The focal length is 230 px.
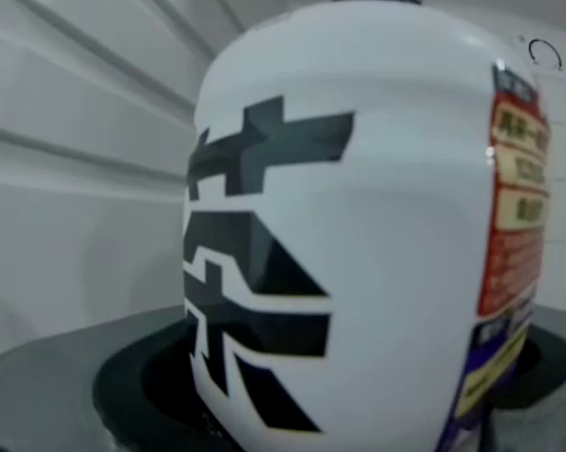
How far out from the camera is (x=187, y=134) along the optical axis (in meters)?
0.128

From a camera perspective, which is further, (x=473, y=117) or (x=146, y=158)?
(x=146, y=158)

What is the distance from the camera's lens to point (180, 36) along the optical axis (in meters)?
0.100

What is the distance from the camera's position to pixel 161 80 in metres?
0.102

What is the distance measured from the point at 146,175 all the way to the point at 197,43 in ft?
0.264

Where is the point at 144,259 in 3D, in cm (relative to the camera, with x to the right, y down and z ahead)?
(-7.0, 1.8, 11.7)

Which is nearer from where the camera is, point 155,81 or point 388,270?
point 388,270

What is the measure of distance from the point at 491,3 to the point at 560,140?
0.540ft

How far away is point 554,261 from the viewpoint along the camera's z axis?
0.396 ft

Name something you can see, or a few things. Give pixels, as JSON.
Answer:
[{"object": "drink bottle", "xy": [348, 229]}, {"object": "fridge", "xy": [43, 106]}]

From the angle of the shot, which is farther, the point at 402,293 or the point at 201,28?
the point at 201,28

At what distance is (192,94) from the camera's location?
0.123m

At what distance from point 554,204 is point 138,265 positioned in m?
0.310

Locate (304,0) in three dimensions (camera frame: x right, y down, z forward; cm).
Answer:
(0.7, -24.1, 18.2)

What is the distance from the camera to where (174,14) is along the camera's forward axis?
9.1 cm

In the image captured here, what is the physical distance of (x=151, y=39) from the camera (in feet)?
0.286

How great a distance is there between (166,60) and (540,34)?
1.157 ft

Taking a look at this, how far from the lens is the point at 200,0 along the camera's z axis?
3.94 inches
